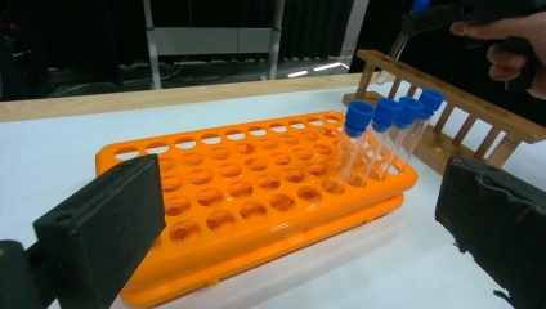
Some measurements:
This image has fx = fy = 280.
Edge to edge, the cap at [361, 111] spans 1.4cm.
From one end to the other, the cap at [361, 111] is roughly 2.4cm.
